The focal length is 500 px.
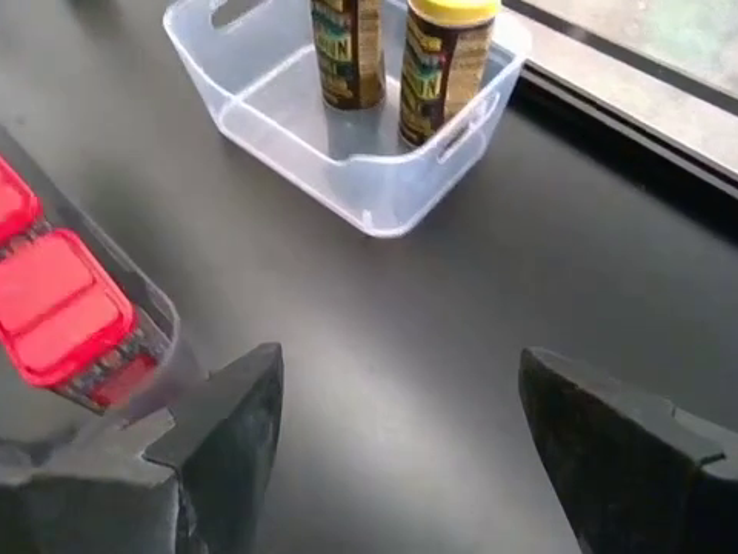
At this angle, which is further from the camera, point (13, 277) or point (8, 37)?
point (8, 37)

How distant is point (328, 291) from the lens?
30.5cm

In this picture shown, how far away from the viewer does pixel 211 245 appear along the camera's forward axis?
12.75 inches

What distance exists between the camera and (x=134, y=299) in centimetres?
22.2

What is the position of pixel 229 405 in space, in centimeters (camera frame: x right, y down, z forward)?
(-2.1, 1.9, 7.4)

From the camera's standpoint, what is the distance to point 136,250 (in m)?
0.32

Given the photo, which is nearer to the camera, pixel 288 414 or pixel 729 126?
pixel 288 414

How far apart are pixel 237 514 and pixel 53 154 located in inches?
15.11

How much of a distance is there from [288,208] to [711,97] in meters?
1.62

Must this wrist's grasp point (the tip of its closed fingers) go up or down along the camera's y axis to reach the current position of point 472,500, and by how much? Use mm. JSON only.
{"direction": "down", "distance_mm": 91}

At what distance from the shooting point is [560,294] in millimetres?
302

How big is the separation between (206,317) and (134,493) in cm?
26.0

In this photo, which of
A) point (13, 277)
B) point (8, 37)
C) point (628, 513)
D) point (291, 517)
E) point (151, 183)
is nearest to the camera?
point (628, 513)

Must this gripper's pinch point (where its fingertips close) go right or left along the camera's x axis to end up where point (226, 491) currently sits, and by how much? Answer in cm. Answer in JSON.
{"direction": "left", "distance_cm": 2.8}

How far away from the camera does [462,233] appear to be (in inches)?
12.82

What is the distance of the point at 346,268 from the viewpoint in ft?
1.03

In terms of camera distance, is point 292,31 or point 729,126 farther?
point 729,126

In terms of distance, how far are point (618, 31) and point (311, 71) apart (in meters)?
1.70

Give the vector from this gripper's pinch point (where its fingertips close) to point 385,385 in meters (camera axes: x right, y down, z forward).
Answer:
(0.001, 0.041, 0.166)

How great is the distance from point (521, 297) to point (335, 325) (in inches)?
4.43

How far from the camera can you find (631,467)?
0.07 m

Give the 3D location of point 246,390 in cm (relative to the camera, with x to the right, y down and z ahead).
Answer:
(-2.0, 1.8, 8.0)

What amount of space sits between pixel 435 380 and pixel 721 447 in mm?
215

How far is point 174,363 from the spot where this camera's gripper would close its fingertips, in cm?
13.0

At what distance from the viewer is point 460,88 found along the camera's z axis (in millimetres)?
308

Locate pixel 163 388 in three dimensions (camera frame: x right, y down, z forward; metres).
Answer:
(-0.086, 0.047, 0.206)

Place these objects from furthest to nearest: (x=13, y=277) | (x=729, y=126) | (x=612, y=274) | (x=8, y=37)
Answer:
1. (x=729, y=126)
2. (x=8, y=37)
3. (x=612, y=274)
4. (x=13, y=277)
